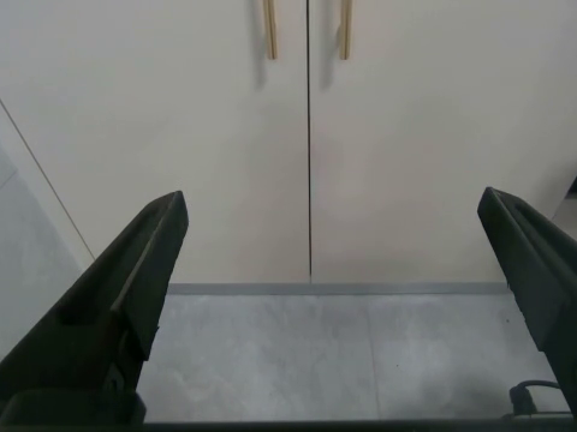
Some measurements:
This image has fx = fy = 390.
Give the depth of point (310, 78) relative to the camera. Reply in plain English.
About 49.0 cm.

Estimate the extra distance from the camera to point (43, 279) compared with point (304, 100). Reply in plain English.
By about 16.2 cm.

Distance of the cabinet doors located at (164, 121) from the lens? Reply in plain English.
54.4 cm from the camera.

